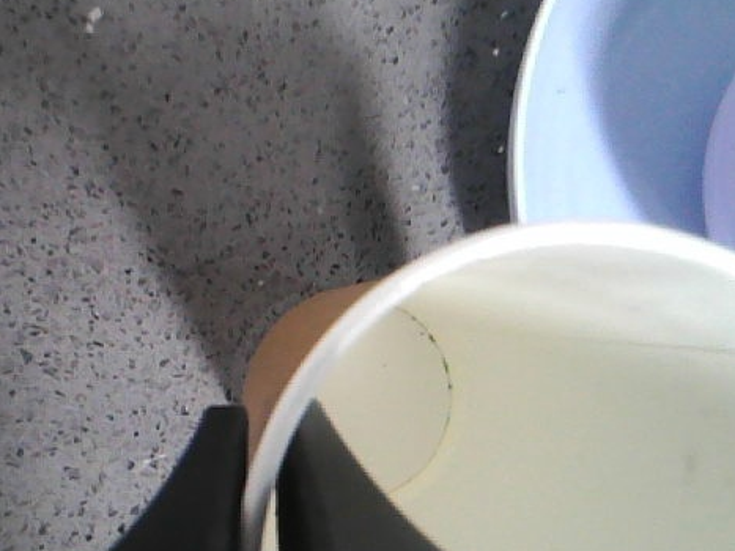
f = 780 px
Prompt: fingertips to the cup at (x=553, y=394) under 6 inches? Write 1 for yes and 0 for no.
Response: 1

